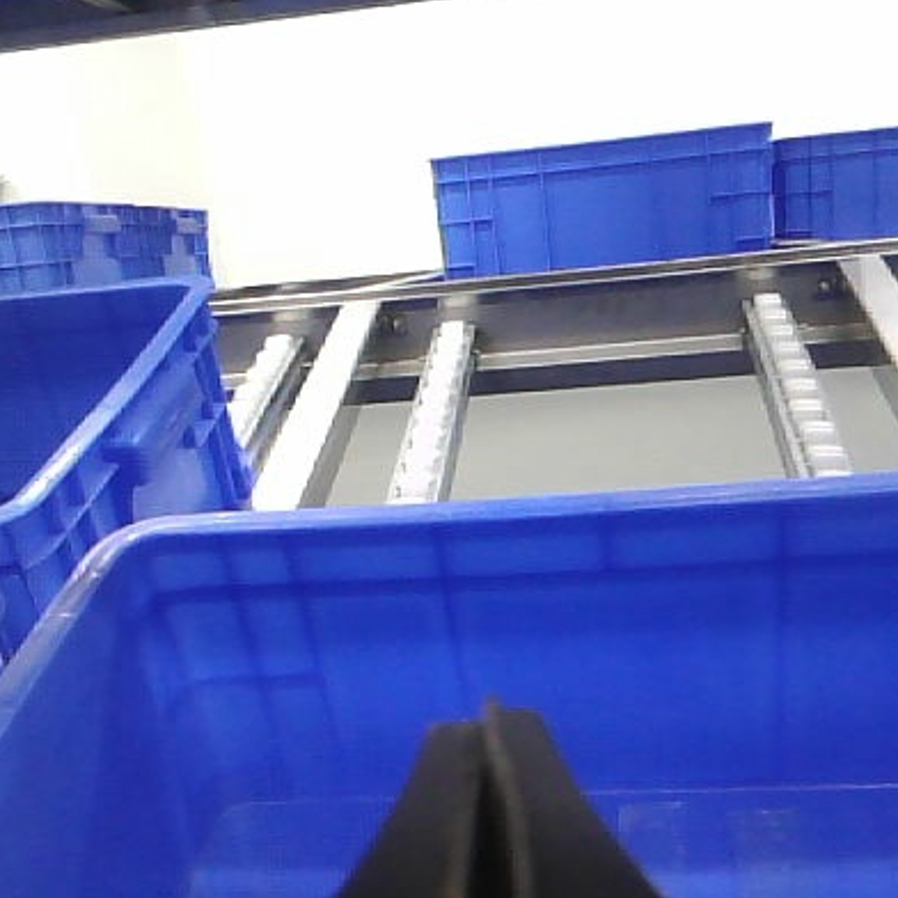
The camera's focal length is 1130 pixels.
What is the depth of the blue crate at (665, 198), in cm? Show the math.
Real size ≈ 42.2 cm
Opposite edges: (441, 221), (769, 185)
Size in pixels = √((769 - 441)² + (221 - 185)²) = 330 px
Distance from the camera = focal length · real size / size in pixels = 1130 · 42.2 / 330 = 144.5 cm
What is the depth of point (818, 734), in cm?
50.6
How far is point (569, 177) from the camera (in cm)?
145.8
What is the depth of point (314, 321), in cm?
113.9
